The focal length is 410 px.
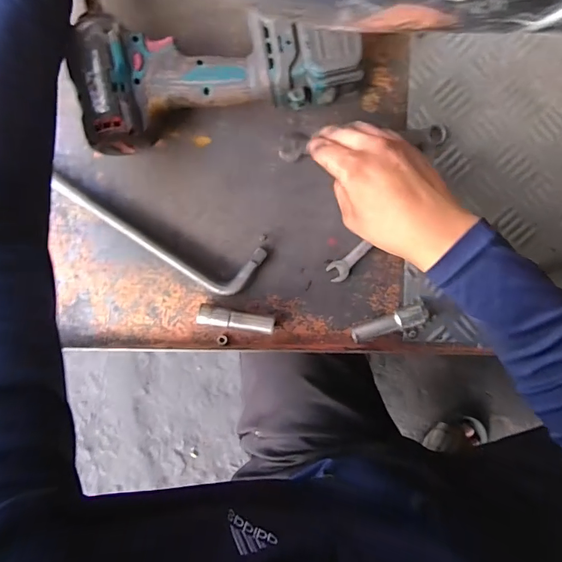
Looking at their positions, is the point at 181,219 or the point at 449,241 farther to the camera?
the point at 181,219

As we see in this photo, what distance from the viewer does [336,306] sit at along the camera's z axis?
422 mm

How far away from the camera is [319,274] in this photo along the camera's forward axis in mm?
417

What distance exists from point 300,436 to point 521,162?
0.401 metres

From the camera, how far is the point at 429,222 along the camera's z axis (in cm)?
30.0

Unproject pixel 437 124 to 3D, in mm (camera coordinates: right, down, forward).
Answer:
(151, -151, 397)

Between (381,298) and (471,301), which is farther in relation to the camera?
(381,298)

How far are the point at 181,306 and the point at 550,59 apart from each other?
17.07 inches

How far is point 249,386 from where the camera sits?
593 mm

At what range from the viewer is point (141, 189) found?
0.428 m

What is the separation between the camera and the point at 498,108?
0.399 metres

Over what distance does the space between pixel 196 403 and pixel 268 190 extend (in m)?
0.591

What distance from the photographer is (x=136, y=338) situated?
0.434 meters

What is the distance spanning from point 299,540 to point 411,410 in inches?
22.93

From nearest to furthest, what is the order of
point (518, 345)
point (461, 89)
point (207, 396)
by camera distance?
point (518, 345) < point (461, 89) < point (207, 396)

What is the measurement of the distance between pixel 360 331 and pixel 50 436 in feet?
0.873

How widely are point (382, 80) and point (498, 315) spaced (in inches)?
9.89

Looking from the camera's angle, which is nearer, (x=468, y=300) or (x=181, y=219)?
(x=468, y=300)

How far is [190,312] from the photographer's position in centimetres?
42.9

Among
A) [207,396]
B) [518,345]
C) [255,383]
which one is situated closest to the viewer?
[518,345]

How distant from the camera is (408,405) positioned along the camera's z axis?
2.764 ft

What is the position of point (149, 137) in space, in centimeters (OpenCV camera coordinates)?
(-12.3, -13.4, 38.4)

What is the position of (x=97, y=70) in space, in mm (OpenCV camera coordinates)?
(-159, -183, 358)
